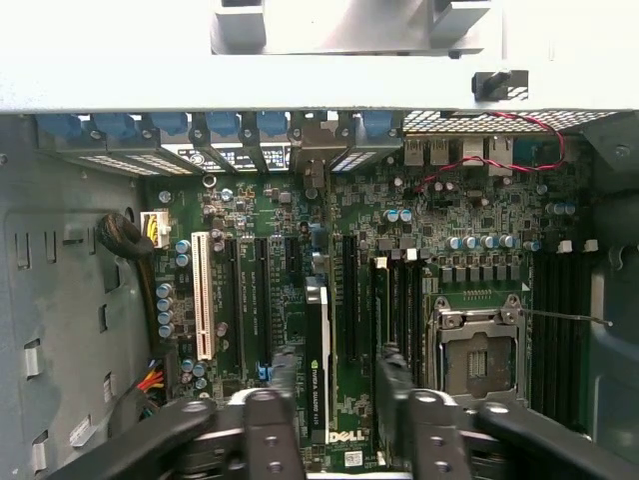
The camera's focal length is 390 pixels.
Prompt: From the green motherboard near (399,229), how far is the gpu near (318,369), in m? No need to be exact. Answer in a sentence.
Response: The direct distance between the green motherboard near (399,229) and the gpu near (318,369) works out to 0.12 m.

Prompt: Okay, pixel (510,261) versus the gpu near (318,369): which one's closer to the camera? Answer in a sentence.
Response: Pixel (510,261) and the gpu near (318,369) differ in depth, and the closer of them is the gpu near (318,369).

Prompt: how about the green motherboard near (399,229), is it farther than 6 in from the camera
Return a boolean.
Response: true

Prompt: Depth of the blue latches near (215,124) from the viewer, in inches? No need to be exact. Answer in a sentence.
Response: Looking through the camera, the blue latches near (215,124) is about 6 in away.

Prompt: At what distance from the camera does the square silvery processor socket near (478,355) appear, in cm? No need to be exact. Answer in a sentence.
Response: Seen from the camera, the square silvery processor socket near (478,355) lies at a depth of 29 cm.

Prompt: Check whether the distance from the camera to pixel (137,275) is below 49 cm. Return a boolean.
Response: true

